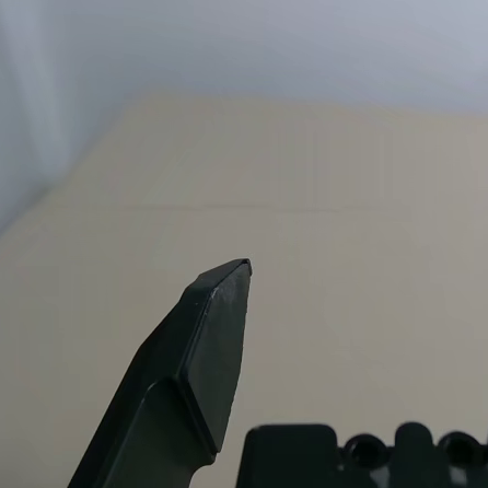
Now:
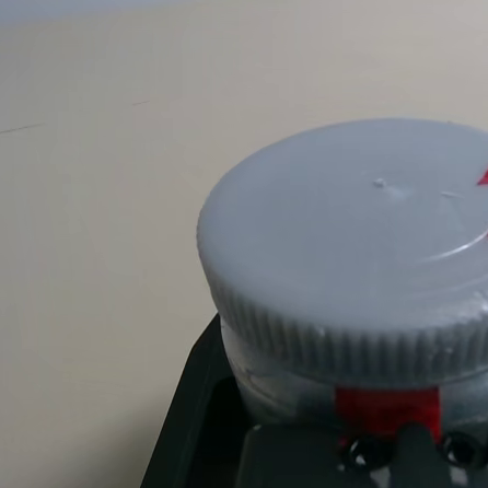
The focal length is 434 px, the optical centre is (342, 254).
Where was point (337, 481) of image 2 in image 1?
on the gripper
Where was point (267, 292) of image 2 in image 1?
out of view
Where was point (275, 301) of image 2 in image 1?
out of view
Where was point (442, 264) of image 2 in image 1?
out of view
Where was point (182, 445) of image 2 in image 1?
on the gripper
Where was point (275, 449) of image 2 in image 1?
on the gripper
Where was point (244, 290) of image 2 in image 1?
out of view
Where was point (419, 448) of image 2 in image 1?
on the gripper
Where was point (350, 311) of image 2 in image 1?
out of view
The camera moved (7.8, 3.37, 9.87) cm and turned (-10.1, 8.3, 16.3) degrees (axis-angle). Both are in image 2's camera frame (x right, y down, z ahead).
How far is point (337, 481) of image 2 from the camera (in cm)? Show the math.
Match in image 1: it moves with the camera, so can't triangulate
Estimated depth ~ 5.8 cm
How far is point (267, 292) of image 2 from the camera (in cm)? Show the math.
Match in image 1: out of view, so can't triangulate
Estimated depth ~ 5.7 cm
